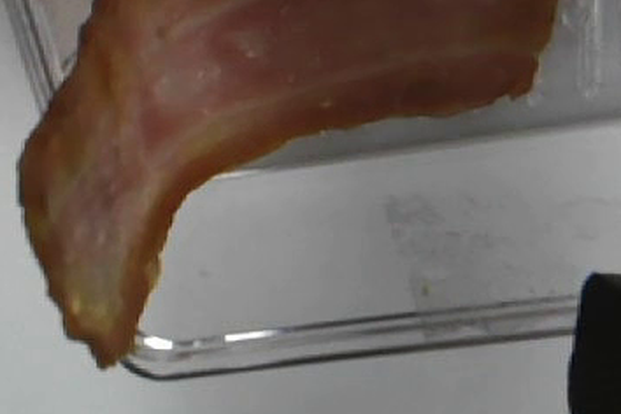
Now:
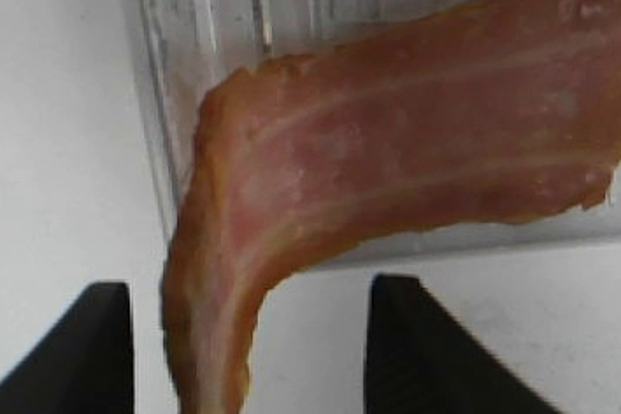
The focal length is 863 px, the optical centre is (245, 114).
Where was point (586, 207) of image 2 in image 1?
[514, 97]
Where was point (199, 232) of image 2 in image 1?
[71, 113]
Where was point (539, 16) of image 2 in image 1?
out of view
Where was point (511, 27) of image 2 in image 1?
out of view
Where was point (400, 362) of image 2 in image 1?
on the gripper
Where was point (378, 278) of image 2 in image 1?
on the gripper
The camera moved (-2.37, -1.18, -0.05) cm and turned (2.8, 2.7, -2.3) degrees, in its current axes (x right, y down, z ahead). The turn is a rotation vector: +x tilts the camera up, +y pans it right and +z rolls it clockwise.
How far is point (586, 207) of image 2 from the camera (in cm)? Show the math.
In image 1: (514, 97)
Lens distortion: small
Corrected for the turn = (514, 97) rotated by (-2.8, -2.7, 2.3) degrees = (470, 149)
Shift in x = 470 - 586 = -116 px
Pixels from centre = 470 - 245 = 225 px
Depth = (focal length * move right - pixels from centre * move ahead) / shift = (863 * (-2.37) - 225 * (-0.05)) / (-116) = (-2045.31 - (-11.25)) / (-116) = -2034.06 / (-116) = 17.5 cm
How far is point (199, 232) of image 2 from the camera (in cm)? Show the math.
In image 1: (71, 113)
Lens distortion: small
Corrected for the turn = (71, 113) rotated by (-2.8, -2.7, 2.3) degrees = (27, 148)
Shift in x = 27 - 199 = -172 px
Pixels from centre = 27 - 245 = -218 px
Depth = (focal length * move right - pixels from centre * move ahead) / shift = (863 * (-2.37) - (-218) * (-0.05)) / (-172) = (-2045.31 - 10.9) / (-172) = -2056.21 / (-172) = 12.0 cm
